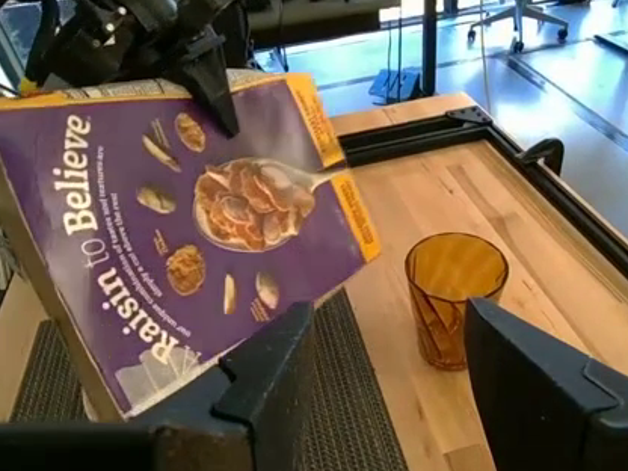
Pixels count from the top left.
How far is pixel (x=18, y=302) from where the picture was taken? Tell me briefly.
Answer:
I'd estimate 0.637 metres.
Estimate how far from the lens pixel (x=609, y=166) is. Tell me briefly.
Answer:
It's 2.262 metres away.
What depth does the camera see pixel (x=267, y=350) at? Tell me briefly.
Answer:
Looks like 0.079 metres.
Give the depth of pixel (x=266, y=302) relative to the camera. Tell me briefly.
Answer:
The depth is 0.385 metres.
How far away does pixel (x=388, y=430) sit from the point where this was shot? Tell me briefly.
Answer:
Somewhere near 0.437 metres.
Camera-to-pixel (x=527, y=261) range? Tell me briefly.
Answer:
I'd estimate 0.576 metres.
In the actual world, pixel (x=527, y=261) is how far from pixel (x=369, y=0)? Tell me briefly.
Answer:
approx 0.686 metres
